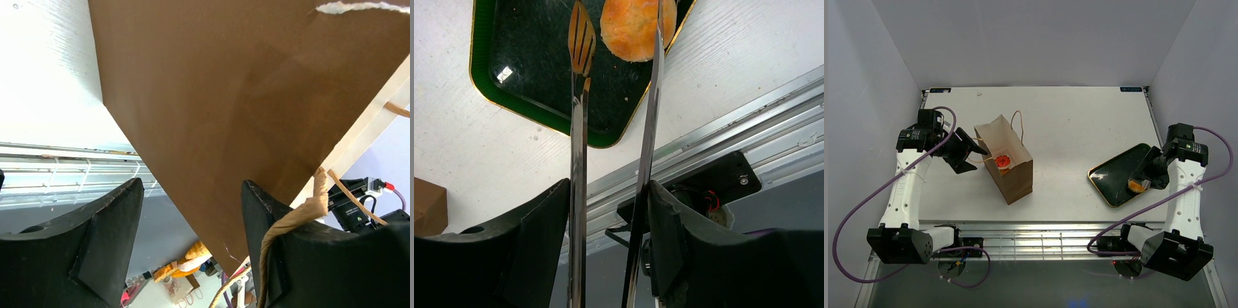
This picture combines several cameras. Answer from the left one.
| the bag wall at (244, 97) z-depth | 121 mm |
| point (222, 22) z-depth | 117 mm |
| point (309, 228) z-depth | 77 mm |
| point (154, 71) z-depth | 187 mm |
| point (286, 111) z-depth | 106 mm |
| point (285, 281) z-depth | 72 mm |
